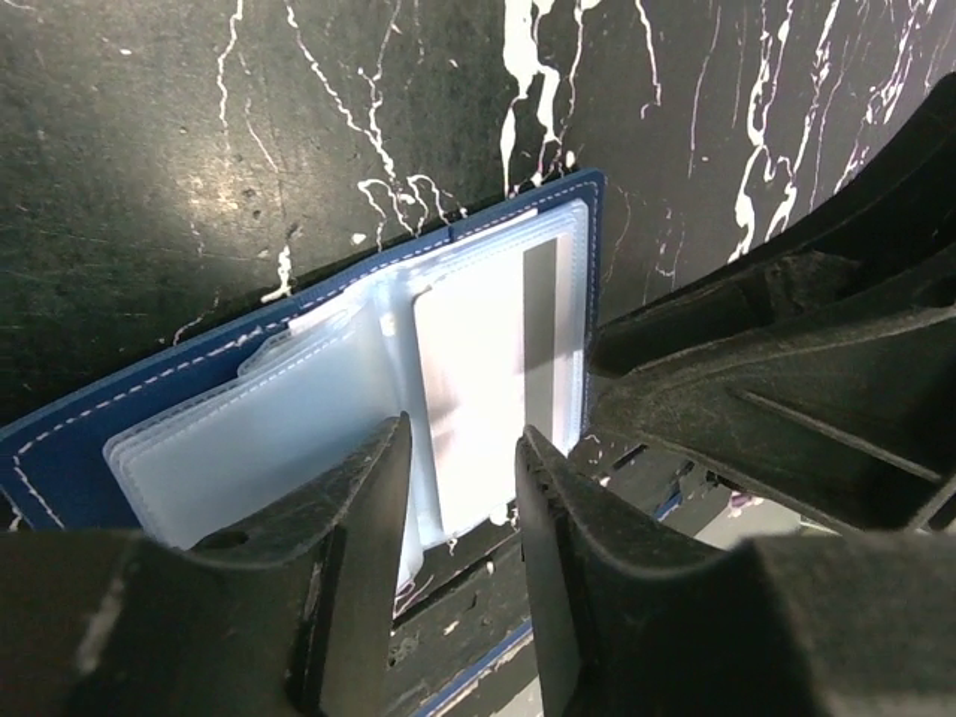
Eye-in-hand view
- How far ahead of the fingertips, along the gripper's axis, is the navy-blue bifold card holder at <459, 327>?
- about 2.4 centimeters
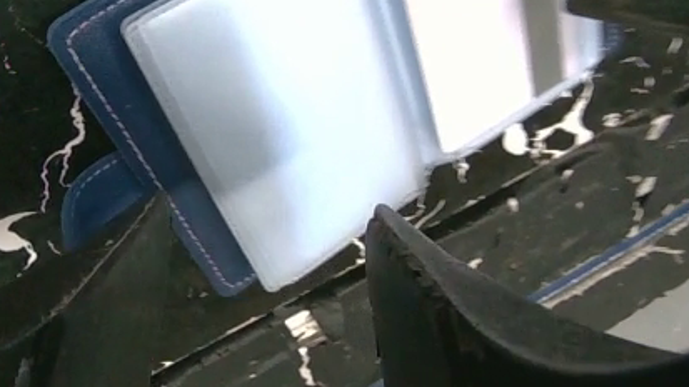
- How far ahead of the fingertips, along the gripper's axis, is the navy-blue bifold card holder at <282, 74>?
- about 3.5 centimeters
